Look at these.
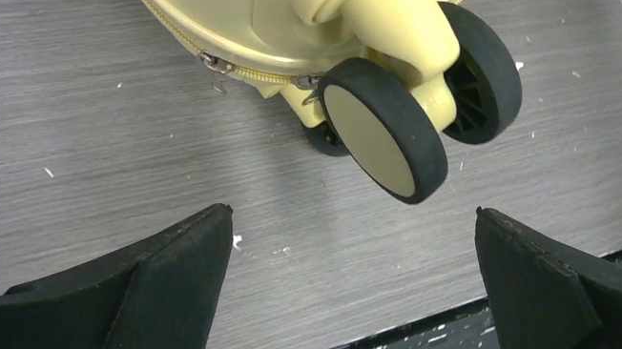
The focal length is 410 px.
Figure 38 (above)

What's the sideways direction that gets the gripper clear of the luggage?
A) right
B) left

A)

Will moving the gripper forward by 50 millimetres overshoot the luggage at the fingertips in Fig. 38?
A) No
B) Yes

B)

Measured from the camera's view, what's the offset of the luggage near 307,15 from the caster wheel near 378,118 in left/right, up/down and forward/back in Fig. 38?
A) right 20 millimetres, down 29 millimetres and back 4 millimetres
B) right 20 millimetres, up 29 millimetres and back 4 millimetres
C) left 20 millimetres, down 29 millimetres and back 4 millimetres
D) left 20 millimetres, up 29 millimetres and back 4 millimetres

D)

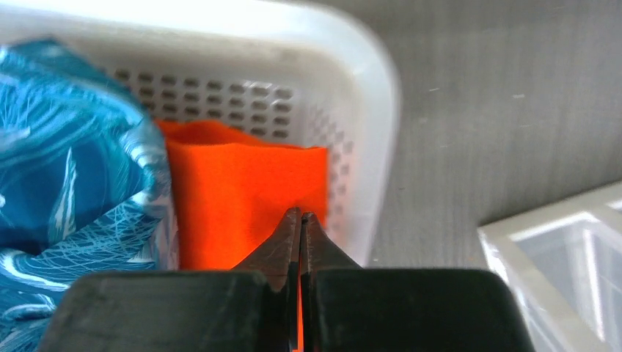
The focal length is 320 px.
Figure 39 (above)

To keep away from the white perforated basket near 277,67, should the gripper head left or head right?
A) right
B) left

A)

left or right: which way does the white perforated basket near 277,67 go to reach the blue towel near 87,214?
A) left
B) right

A)

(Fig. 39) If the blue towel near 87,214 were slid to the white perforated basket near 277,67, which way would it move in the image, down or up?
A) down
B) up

B)

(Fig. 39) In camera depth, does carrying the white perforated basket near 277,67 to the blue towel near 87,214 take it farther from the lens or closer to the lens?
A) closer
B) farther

A)

